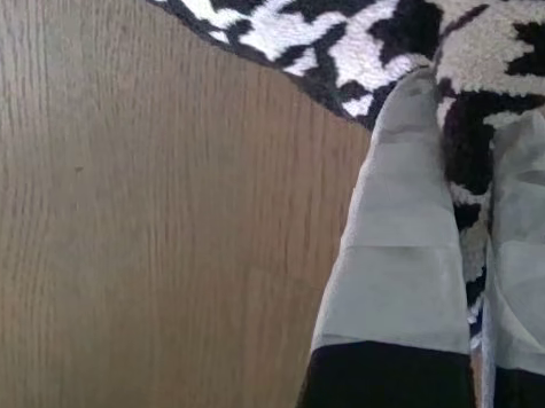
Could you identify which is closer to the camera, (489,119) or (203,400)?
(489,119)

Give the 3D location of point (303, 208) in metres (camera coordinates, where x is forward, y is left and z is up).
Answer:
(0.373, -0.017, -0.001)

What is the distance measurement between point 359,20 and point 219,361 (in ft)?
1.163

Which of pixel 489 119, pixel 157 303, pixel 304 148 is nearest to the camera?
pixel 489 119

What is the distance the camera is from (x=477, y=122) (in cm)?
9.5

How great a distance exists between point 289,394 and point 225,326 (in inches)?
2.09

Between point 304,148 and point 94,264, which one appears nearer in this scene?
point 304,148

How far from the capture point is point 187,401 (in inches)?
18.75

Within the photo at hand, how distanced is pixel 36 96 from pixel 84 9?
0.227 ft

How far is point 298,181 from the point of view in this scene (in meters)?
0.368

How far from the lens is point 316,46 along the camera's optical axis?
0.127 meters

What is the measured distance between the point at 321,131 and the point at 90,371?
25.9cm

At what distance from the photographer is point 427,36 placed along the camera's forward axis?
11.3 cm

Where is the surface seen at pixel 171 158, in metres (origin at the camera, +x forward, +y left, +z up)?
(0.405, 0.052, 0.025)

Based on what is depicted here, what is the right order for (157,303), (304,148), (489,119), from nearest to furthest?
(489,119)
(304,148)
(157,303)

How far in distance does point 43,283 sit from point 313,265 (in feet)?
0.673

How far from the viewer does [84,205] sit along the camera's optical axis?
0.455m

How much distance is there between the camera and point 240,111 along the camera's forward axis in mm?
369

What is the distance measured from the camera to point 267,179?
378 millimetres

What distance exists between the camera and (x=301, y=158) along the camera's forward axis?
14.24 inches

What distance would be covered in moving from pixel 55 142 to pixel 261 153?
139 millimetres

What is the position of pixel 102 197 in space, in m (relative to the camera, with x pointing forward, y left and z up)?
(0.444, 0.095, 0.005)
